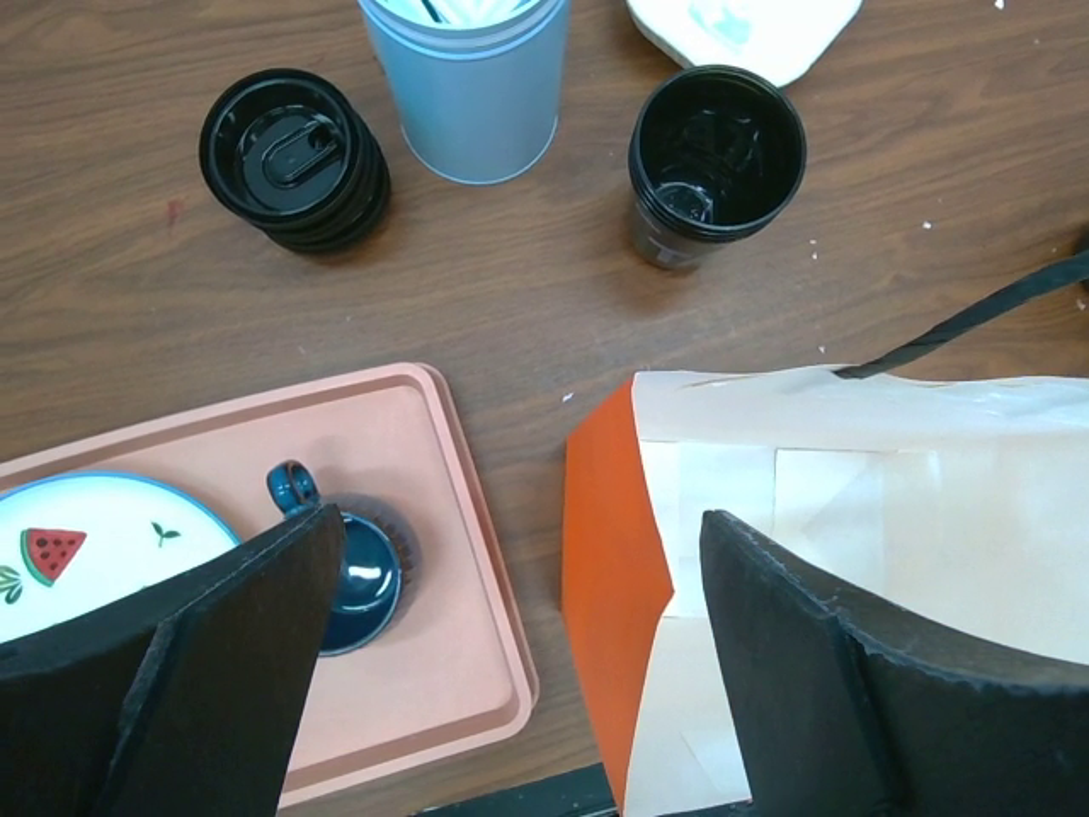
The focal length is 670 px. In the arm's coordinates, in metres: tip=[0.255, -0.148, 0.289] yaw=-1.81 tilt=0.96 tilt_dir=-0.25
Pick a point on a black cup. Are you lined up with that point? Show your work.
Black cup: pixel (717, 154)
Going straight down, the gripper lands at: (526, 505)
Offset right in the image: about 0.114 m
Offset up in the image: about 0.212 m
Image right, in the arm's axes = (cos(yaw), sin(yaw)) = (cos(-1.81), sin(-1.81)) = (-0.237, -0.972)
Image up, in the arm's axes = (-sin(yaw), cos(yaw)) = (0.972, -0.237)
Move = offset right * image right + offset up * image up = 0.114 * (-0.237, -0.972) + 0.212 * (0.972, -0.237) = (0.179, -0.161) m
New position = tip + move = (0.255, -0.148) + (0.179, -0.161) = (0.434, -0.309) m
Distance to move = sqrt(0.179^2 + (-0.161)^2) = 0.241 m
Lined up (within 0.02 m)? 0.241 >= 0.02, so no
